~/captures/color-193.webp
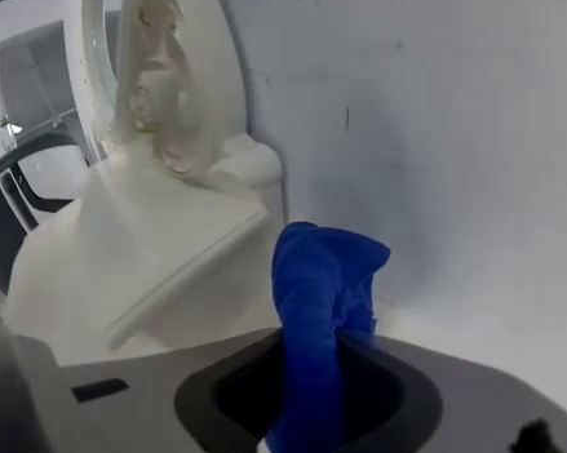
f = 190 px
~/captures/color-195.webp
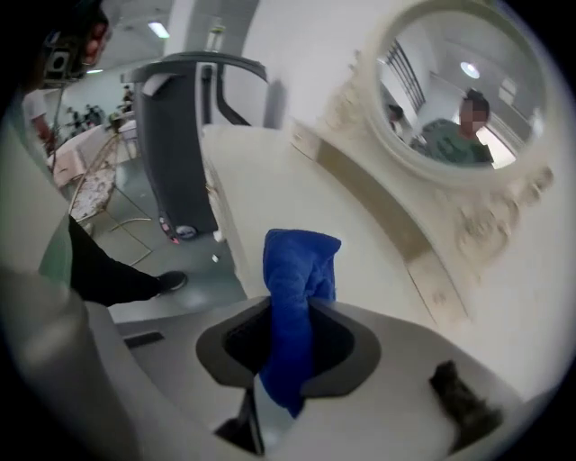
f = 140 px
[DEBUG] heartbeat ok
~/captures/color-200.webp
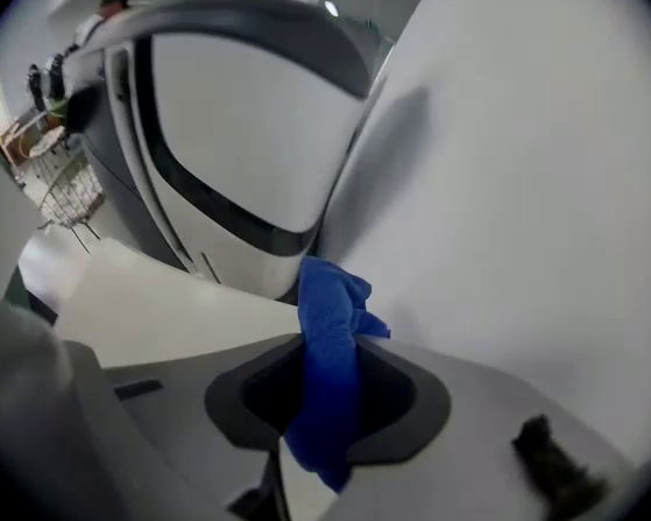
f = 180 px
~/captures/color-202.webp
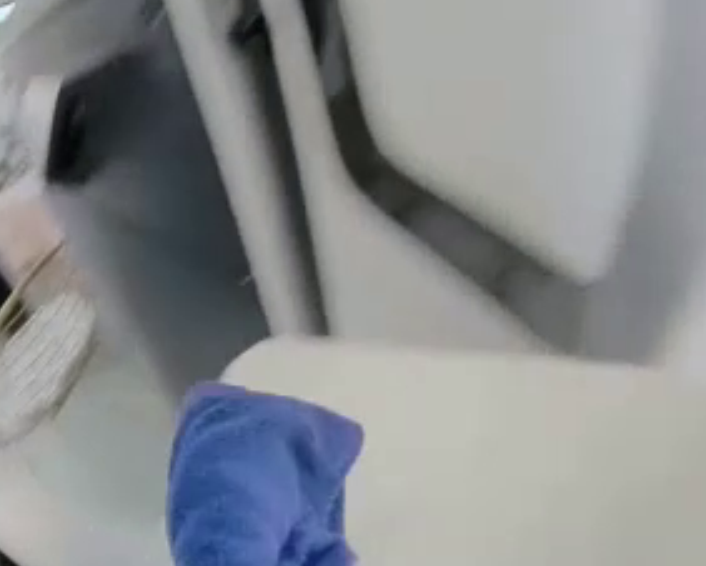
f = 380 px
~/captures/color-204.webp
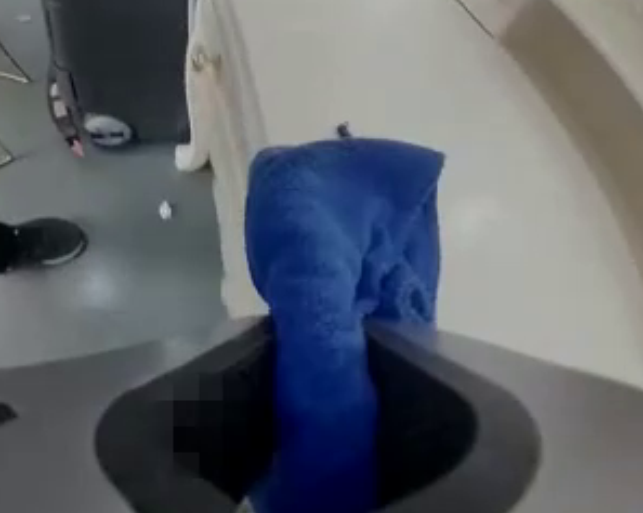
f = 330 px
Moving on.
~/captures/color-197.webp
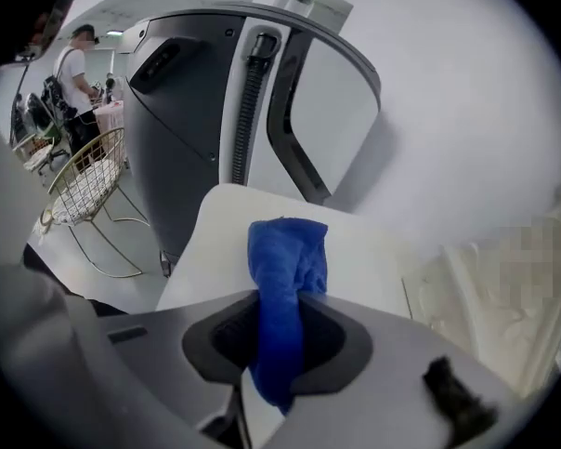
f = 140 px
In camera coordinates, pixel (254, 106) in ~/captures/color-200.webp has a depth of fifteen centimetres.
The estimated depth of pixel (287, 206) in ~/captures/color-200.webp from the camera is thirty-one centimetres.
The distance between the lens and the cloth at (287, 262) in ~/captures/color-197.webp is eleven centimetres.
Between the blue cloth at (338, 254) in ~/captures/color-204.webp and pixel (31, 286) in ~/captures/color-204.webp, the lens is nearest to the blue cloth at (338, 254) in ~/captures/color-204.webp.
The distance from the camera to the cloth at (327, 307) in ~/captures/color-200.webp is eleven centimetres.
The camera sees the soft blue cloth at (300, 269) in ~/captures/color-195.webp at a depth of eleven centimetres.
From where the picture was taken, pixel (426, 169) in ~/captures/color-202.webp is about thirty-two centimetres away.
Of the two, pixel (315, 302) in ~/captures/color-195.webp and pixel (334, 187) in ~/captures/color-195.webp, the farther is pixel (334, 187) in ~/captures/color-195.webp.
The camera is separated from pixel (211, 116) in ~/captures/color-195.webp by forty-five centimetres.
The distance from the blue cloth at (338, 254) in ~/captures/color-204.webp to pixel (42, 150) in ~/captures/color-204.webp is one hundred five centimetres.
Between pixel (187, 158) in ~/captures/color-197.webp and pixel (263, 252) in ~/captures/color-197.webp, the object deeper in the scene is pixel (187, 158) in ~/captures/color-197.webp.
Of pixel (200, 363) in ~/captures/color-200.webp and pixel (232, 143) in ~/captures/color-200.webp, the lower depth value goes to pixel (200, 363) in ~/captures/color-200.webp.
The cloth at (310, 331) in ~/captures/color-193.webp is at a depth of nine centimetres.
